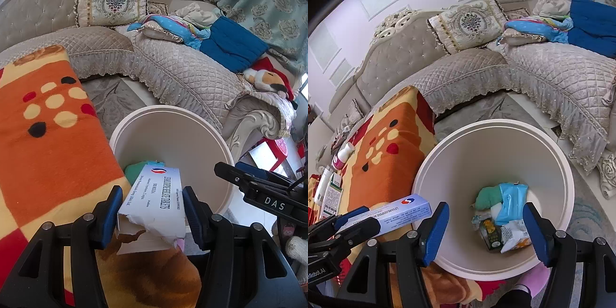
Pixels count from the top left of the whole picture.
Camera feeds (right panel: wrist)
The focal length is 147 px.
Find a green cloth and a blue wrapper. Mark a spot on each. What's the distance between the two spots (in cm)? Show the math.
Green cloth: at (487, 198), depth ≈ 41.7 cm
Blue wrapper: at (511, 201), depth ≈ 38.8 cm
Offset in the image plane ≈ 6.4 cm
Depth offset = 41.7 − 38.8 = 2.9 cm
Straight-line distance = √(offset in the image plane² + depth offset²) = √(6.4² + 2.9²) = 7.0 cm
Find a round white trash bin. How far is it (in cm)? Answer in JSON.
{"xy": [568, 171], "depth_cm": 17.6}
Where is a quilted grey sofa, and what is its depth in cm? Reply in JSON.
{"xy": [553, 61], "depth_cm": 43.5}
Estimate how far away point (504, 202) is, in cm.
39.4
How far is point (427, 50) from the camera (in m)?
1.010
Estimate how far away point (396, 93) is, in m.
0.462
